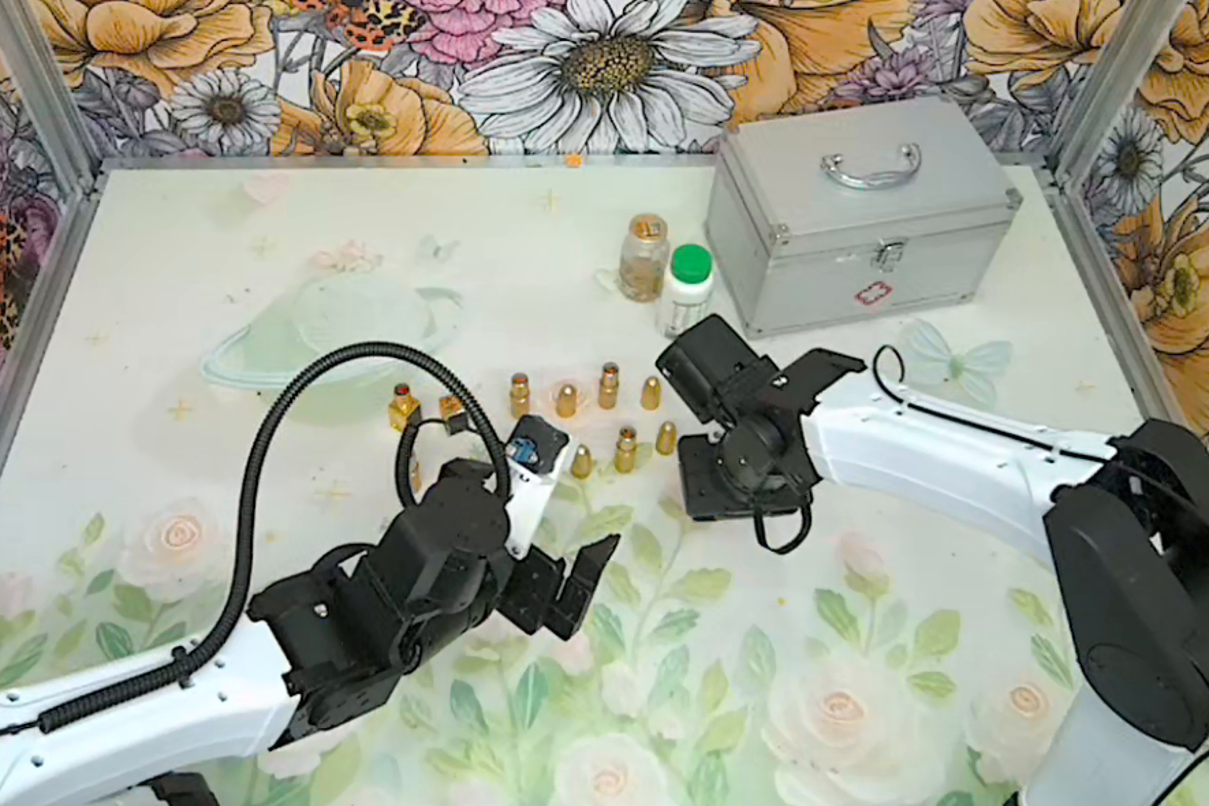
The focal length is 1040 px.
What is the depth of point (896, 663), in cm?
87.1
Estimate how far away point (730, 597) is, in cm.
90.5
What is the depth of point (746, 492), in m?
0.789
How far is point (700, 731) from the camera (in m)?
0.838
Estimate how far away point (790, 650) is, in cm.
87.2
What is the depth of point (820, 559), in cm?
93.3
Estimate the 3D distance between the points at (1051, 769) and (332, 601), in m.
0.442
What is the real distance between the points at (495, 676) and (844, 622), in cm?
30.2
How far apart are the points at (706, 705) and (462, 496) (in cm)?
36.0
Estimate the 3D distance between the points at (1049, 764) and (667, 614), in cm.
33.9
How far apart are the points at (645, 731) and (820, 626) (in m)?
0.178
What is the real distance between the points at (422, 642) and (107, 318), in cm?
63.0
